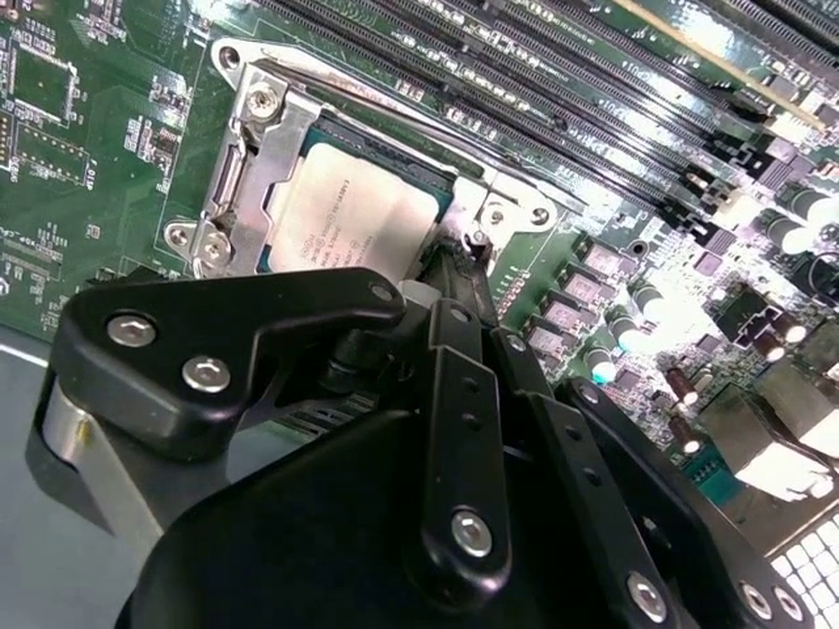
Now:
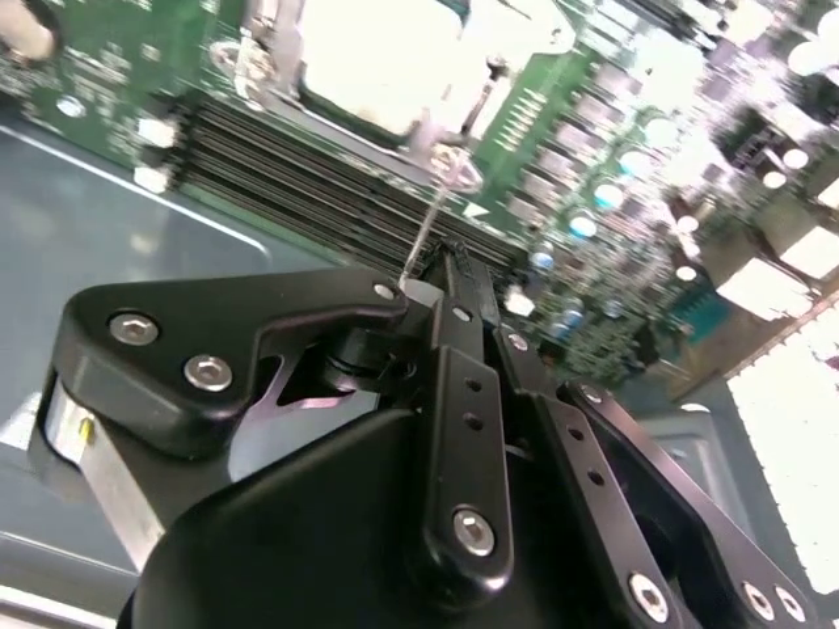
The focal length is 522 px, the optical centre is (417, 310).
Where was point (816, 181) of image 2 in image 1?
[817, 352]
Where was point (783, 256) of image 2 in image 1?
[802, 438]
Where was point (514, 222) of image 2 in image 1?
hidden
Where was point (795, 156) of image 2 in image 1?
[795, 332]
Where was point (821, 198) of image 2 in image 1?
[829, 373]
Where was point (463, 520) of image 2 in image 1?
on the gripper
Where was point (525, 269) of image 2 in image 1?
hidden
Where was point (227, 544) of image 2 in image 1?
on the gripper
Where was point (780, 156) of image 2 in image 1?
[780, 332]
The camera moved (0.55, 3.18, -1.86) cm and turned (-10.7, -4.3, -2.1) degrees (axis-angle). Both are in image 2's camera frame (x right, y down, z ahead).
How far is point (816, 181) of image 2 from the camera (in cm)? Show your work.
Same point in image 1: (817, 352)
Lens distortion: small
Without the rotation = (817, 352) rotated by (10.7, 4.3, 2.1) degrees = (883, 270)
Parallax in y = 270 - 181 = 89 px
Pixels from centre = 270 - 310 = -40 px
Depth = (focal length × move down - pixels from centre × move ahead) / parallax = (522 × 3.18 - (-40) × (-1.86)) / 89 = (1659.96 - 74.4) / 89 = 1585.56 / 89 = 17.8 cm
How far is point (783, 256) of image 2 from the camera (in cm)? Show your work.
Same point in image 1: (802, 438)
Lens distortion: small
Without the rotation = (802, 438) rotated by (10.7, 4.3, 2.1) degrees = (849, 358)
Parallax in y = 358 - 256 = 102 px
Pixels from centre = 358 - 310 = 48 px
Depth = (focal length × move down - pixels from centre × move ahead) / parallax = (522 × 3.18 - 48 × (-1.86)) / 102 = (1659.96 - (-89.28)) / 102 = 1749.24 / 102 = 17.1 cm
